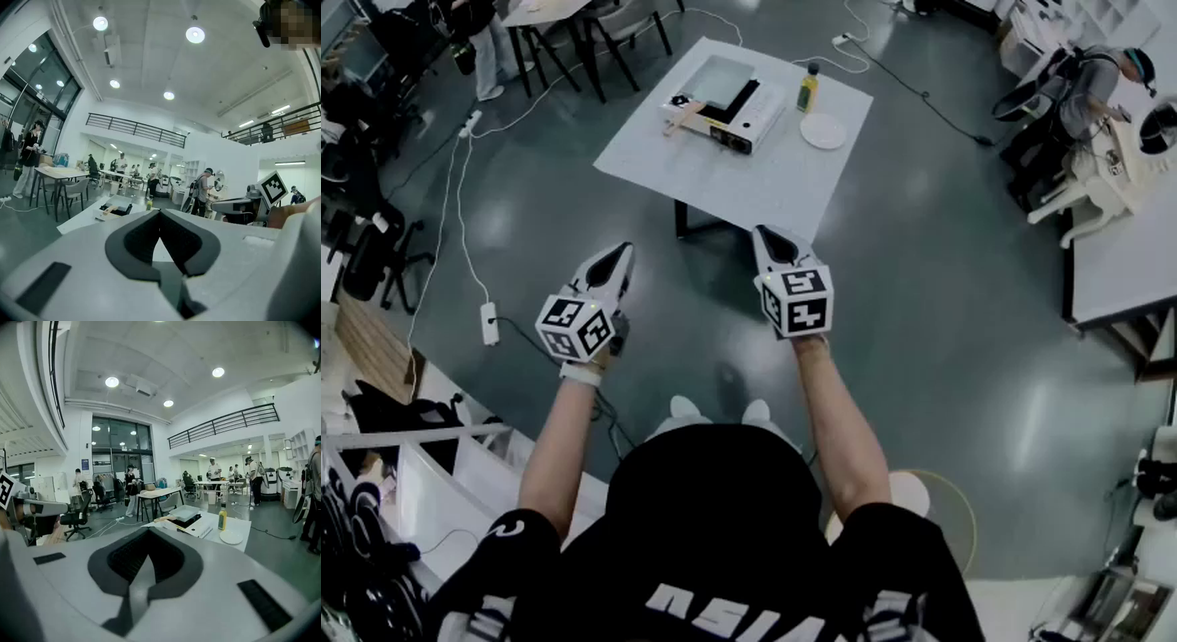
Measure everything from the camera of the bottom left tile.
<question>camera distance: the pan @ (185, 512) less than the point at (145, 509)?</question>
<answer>yes</answer>
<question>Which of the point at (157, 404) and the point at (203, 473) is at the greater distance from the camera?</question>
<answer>the point at (203, 473)</answer>
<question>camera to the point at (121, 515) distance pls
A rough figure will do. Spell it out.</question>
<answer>two hundred eighty-three centimetres</answer>
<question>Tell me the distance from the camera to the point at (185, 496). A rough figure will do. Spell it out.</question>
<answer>four hundred seventy-six centimetres</answer>
